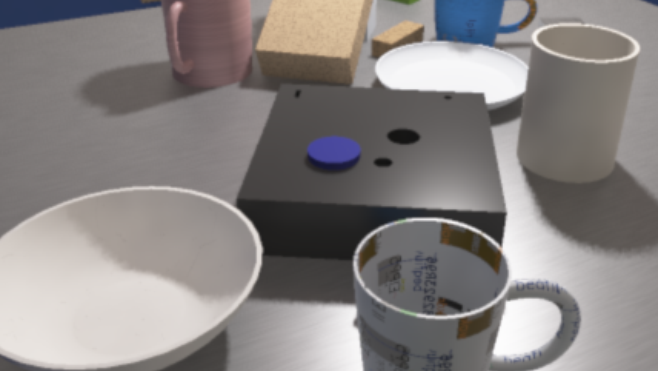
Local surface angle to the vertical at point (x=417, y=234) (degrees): 2°
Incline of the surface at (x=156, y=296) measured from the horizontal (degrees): 0°
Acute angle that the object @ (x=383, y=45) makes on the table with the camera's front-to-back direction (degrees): 36°
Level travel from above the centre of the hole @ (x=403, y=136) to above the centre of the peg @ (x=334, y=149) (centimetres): 6 centimetres
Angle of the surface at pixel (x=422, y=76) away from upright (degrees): 90°
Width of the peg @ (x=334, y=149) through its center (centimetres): 4 centimetres
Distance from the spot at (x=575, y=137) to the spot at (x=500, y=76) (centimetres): 20 centimetres
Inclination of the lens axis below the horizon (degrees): 33°
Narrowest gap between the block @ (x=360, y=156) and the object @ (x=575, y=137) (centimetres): 3 centimetres
